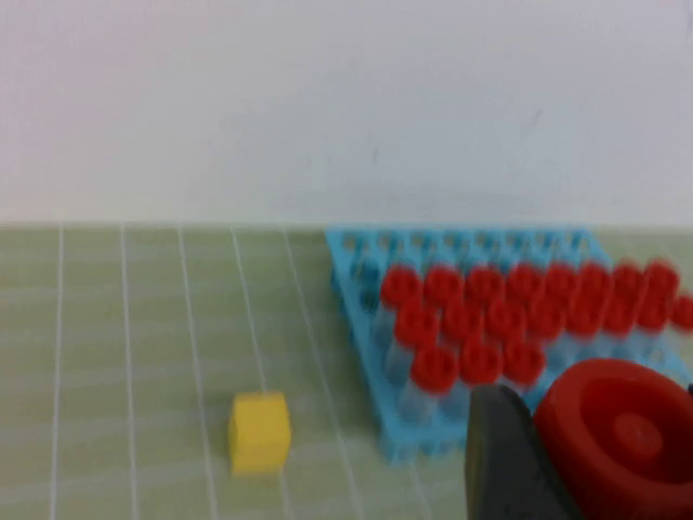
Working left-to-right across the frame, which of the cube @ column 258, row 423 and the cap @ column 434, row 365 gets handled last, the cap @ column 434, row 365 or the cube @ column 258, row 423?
the cap
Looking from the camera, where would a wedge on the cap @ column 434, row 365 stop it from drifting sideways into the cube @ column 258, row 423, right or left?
left
